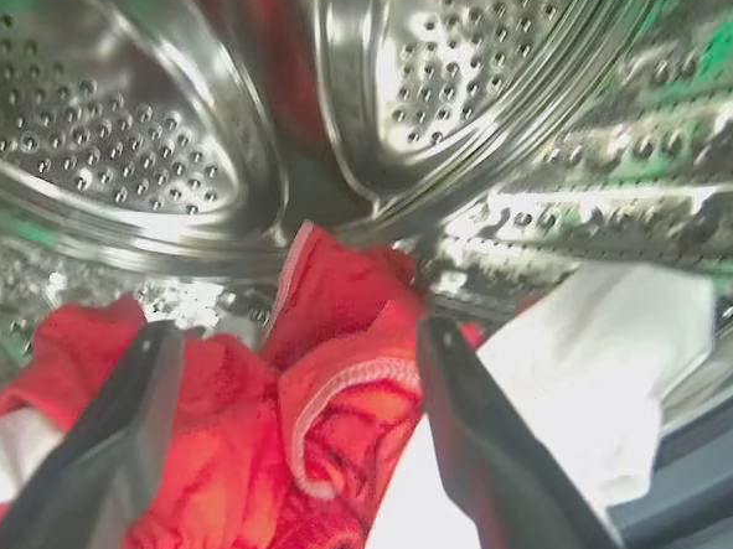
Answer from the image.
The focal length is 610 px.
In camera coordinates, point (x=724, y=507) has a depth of 0.161 m.
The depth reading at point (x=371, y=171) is 0.378 m.
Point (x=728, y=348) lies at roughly 0.174 m from the camera.
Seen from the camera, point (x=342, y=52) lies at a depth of 0.340 m.
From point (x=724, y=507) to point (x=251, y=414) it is 0.121 m.
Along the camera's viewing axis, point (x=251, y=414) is 0.167 m out.
